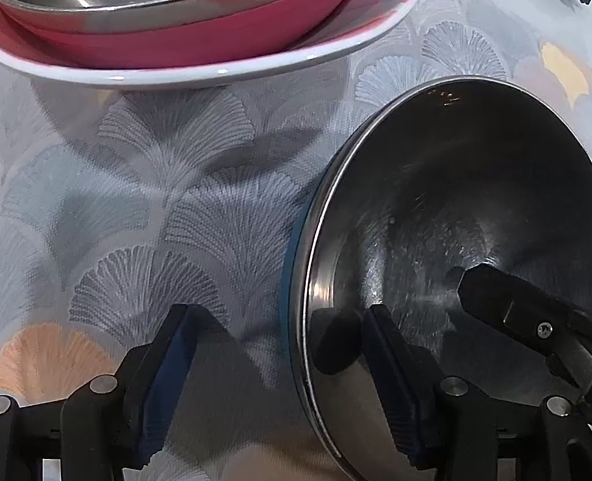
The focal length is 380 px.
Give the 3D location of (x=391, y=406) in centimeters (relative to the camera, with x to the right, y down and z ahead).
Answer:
(2.4, 4.2, 8.7)

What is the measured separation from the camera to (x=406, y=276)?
0.428 feet

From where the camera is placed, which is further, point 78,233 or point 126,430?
point 78,233

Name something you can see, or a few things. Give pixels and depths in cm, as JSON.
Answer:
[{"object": "blue bowl", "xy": [456, 291], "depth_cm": 13.3}, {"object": "plate", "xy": [181, 74], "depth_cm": 5.0}]

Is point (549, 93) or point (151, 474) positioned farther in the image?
point (549, 93)

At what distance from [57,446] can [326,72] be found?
14.9cm

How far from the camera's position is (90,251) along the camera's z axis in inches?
4.37

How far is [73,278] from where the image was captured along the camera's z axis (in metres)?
0.109

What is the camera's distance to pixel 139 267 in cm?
11.5

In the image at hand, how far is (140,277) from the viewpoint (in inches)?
4.52

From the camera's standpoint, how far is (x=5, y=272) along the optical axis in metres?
0.102

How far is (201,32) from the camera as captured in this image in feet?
0.200

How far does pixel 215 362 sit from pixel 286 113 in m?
0.091

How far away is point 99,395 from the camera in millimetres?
70

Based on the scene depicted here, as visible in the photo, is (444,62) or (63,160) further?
(444,62)

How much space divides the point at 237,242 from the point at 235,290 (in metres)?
0.016

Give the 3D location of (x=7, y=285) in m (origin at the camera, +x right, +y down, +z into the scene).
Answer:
(-0.099, 0.017, 0.102)

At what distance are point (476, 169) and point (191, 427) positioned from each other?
133 mm
